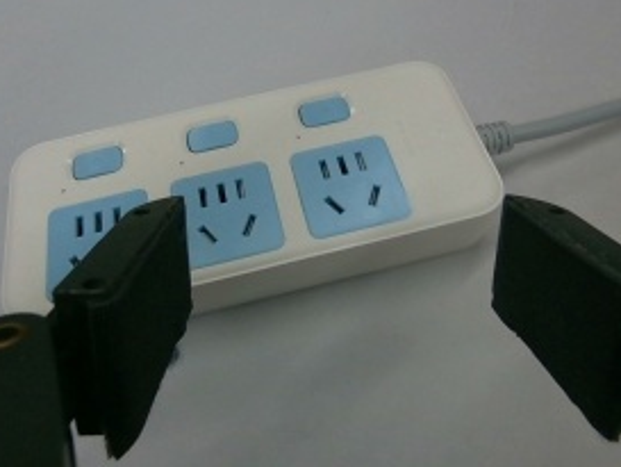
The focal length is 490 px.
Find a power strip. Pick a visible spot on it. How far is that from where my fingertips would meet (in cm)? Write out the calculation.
Where the fingertips would meet: at (349, 222), depth ≈ 11.2 cm
Power strip: at (333, 176), depth ≈ 16.9 cm
Ahead = object depth - fingertip depth = 16.9 - 11.2 = 5.7 cm
Right of the fingertips ≈ 0.0 cm
Down from the fingertips ≈ -1.2 cm
Distance = √(ahead² + right² + down²) = √(5.7² + 0.0² + (-1.2)²) = 5.8 cm
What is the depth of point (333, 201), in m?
0.164
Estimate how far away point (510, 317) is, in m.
0.094
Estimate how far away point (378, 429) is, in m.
0.154
